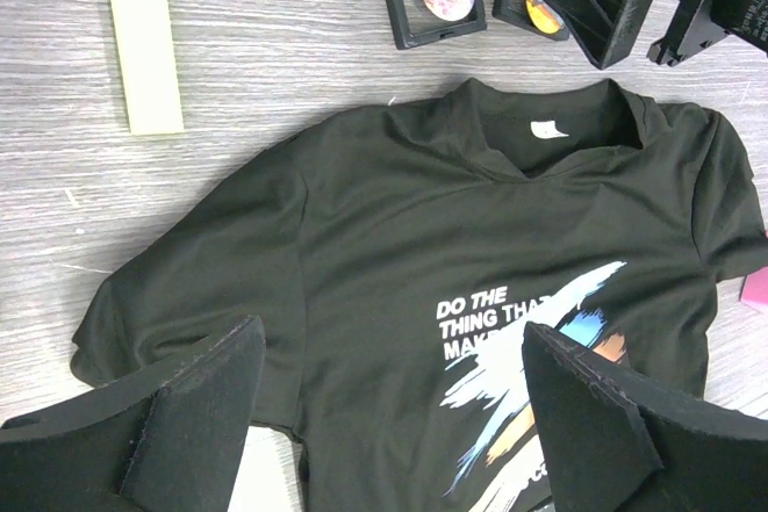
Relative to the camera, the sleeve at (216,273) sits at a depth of 27.2 centimeters.
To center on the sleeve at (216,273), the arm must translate left.
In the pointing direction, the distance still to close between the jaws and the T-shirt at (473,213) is 19.1 centimeters.
